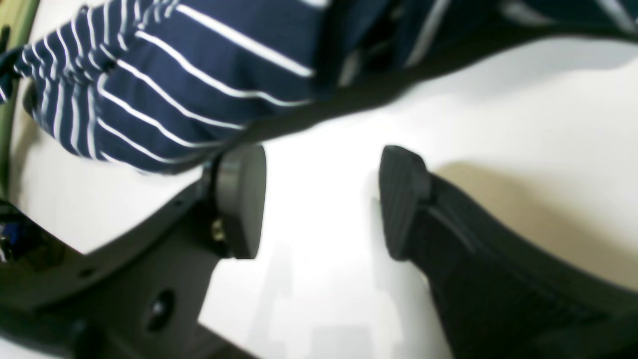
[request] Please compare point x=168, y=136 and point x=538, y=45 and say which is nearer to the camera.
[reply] Point x=538, y=45.
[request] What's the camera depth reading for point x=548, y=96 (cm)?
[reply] 12.4 centimetres.
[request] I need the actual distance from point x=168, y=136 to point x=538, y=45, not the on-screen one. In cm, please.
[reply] 24.0 centimetres.
